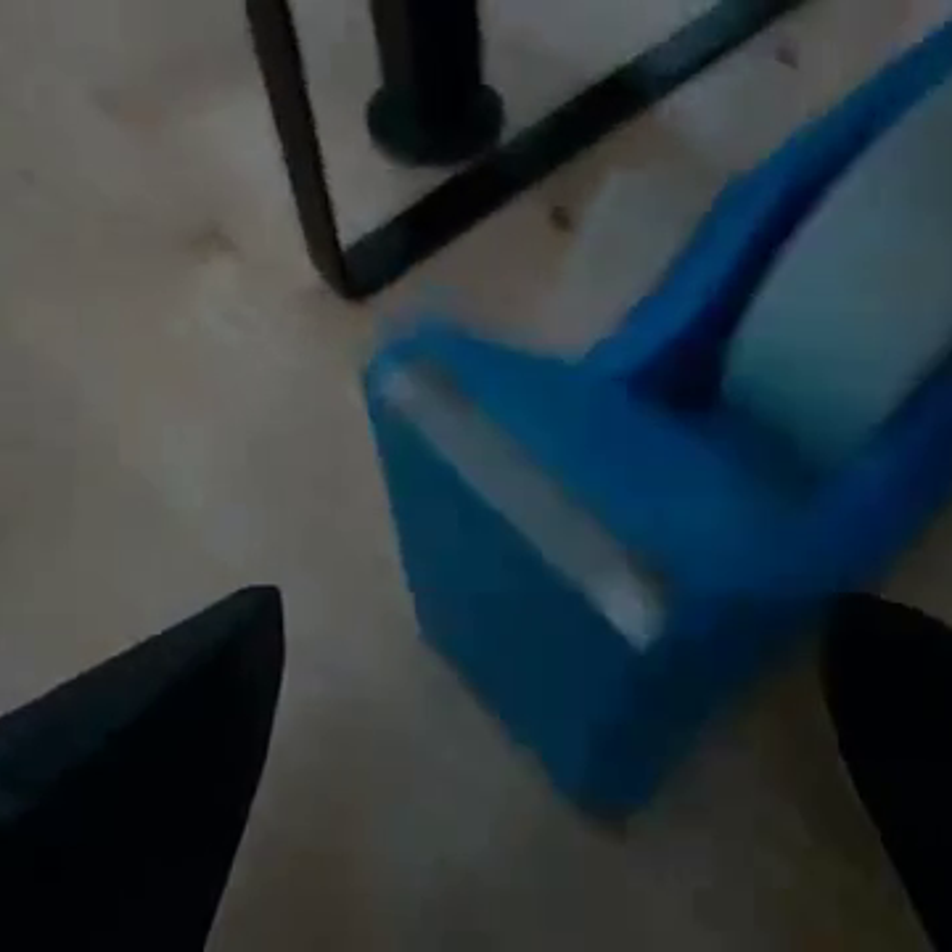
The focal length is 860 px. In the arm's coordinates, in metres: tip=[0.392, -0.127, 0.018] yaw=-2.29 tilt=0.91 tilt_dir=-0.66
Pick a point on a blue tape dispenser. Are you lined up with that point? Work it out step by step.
Blue tape dispenser: pixel (773, 371)
Where the gripper would land if it went straight down: (549, 624)
Error right in the picture ≈ 0.025 m
Error up in the picture ≈ 0.020 m
Picture right, in the arm's axes = (cos(yaw), sin(yaw)) = (cos(-2.29), sin(-2.29)) = (-0.659, -0.752)
Picture up, in the arm's axes = (-sin(yaw), cos(yaw)) = (0.752, -0.659)
Move = error right · picture right + error up · picture up = 0.025 · (-0.659, -0.752) + 0.020 · (0.752, -0.659) = (-0.001, -0.032) m
Goal = tip + move = (0.392, -0.127) + (-0.001, -0.032) = (0.391, -0.159) m
Length of the move = √((-0.001)² + (-0.032)²) = 0.032 m
Lined up (within 0.02 m)? 0.032 ≥ 0.02, so no
